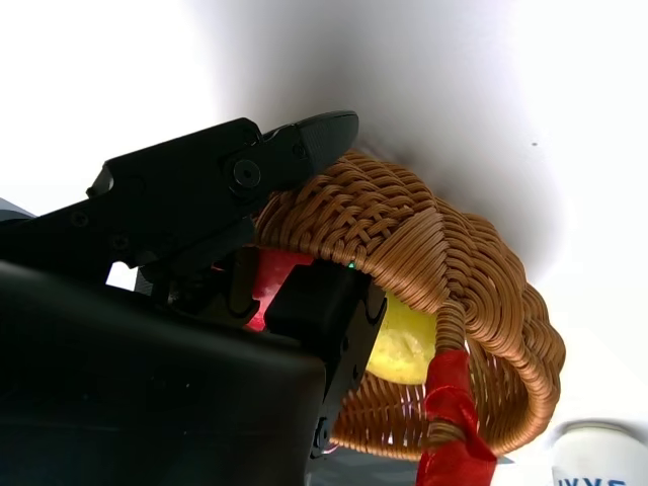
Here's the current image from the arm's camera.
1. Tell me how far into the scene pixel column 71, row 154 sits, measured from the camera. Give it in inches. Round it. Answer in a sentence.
Relative to the camera, pixel column 71, row 154 sits at a depth of 10 in.
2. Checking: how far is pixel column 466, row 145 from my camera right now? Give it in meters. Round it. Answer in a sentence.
From where the picture was taken, pixel column 466, row 145 is about 0.19 m away.
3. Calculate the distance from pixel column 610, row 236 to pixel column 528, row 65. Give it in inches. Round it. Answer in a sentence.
Measured in 3D, the distance from pixel column 610, row 236 to pixel column 528, row 65 is 4 in.
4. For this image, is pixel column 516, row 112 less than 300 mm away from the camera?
yes
